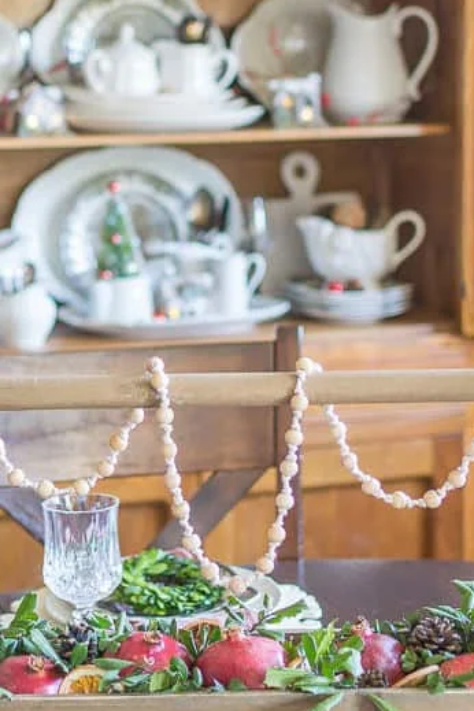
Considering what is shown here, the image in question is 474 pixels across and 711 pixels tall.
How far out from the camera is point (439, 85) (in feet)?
10.2

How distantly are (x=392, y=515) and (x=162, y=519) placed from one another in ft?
1.30

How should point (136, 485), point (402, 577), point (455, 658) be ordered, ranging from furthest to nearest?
point (136, 485), point (402, 577), point (455, 658)

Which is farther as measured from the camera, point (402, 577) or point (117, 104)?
point (117, 104)

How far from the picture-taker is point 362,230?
10.1 ft

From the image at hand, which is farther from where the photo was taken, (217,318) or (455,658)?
(217,318)

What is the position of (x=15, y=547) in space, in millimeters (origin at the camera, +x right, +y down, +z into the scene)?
(-350, 303, 2746)

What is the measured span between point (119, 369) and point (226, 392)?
0.80 meters

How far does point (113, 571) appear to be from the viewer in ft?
4.94

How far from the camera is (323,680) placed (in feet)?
4.12

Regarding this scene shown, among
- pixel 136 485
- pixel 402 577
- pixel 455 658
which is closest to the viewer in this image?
pixel 455 658

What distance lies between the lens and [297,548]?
2019mm

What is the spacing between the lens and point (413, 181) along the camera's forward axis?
10.4ft

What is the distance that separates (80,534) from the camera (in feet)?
4.86

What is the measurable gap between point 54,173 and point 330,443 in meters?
0.71

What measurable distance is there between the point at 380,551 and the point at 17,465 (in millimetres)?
1066

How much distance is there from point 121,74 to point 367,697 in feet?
6.09

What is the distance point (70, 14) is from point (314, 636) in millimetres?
1941

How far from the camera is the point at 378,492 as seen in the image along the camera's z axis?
130 cm

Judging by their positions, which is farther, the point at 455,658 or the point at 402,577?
the point at 402,577

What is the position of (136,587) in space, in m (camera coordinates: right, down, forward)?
(-0.10, 0.22, 1.68)

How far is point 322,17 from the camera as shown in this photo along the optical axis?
10.5 feet

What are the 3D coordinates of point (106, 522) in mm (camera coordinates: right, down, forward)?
(-112, 143, 1486)
